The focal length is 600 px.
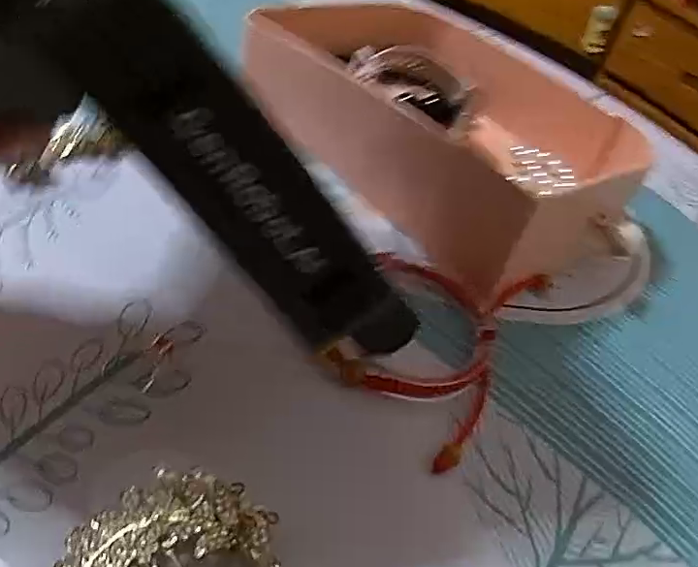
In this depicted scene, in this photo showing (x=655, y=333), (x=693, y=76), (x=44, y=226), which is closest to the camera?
(x=44, y=226)

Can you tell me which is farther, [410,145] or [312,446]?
[410,145]

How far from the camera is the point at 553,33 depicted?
923 mm

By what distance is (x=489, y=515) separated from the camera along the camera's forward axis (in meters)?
0.151

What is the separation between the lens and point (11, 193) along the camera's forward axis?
0.209m

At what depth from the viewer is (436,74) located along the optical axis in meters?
0.285

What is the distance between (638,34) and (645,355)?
2.758 feet

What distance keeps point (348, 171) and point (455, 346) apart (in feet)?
0.296

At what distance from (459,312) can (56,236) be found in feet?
0.477

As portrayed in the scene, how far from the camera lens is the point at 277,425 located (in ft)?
0.518

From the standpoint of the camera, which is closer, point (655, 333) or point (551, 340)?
point (551, 340)

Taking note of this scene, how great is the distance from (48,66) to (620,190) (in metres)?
0.209

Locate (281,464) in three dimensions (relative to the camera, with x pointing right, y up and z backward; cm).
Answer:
(-1.8, -4.7, -14.9)

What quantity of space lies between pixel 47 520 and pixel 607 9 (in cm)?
102.1

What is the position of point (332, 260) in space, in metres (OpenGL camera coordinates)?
(-0.003, 0.004, -0.104)

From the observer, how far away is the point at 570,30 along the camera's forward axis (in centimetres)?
90.0

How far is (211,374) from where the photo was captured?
165 millimetres

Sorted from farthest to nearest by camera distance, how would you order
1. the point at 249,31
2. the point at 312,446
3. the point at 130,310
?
the point at 249,31 > the point at 130,310 > the point at 312,446

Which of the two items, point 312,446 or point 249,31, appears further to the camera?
point 249,31

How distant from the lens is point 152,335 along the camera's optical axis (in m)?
0.171

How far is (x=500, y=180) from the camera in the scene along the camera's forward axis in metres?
0.186

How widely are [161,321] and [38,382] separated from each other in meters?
0.042

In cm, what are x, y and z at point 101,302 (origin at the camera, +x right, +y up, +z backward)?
(-7.8, -0.3, -17.7)
